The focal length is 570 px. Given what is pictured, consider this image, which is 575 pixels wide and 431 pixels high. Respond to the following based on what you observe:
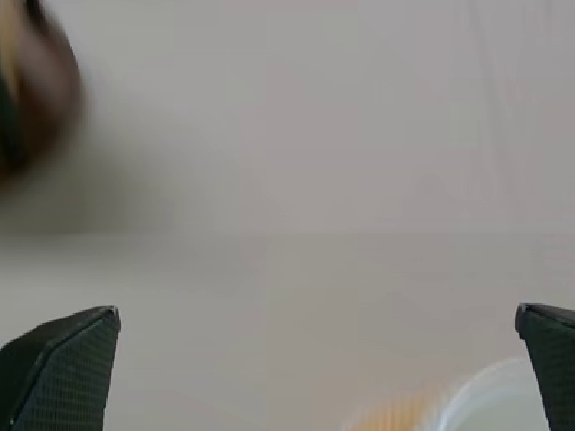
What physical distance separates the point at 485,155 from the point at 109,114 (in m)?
0.19

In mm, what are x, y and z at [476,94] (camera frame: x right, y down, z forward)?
(100, -64, 314)

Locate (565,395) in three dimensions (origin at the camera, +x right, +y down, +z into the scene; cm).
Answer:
(4.3, 2.8, 8.8)

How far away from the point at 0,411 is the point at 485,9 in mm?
344

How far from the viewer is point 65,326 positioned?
0.08 meters

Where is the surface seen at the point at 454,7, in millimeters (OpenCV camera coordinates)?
(93, -115, 331)

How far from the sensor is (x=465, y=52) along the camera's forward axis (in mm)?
322

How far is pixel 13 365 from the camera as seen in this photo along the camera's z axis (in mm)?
69

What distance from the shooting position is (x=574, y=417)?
85 millimetres

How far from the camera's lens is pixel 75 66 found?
0.23 meters

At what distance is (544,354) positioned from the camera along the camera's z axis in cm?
9.5

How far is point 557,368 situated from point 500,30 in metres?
0.29

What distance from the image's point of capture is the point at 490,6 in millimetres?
343

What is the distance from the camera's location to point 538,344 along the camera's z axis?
0.321 ft

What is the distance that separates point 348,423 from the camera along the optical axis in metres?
0.22

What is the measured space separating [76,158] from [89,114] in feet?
0.07
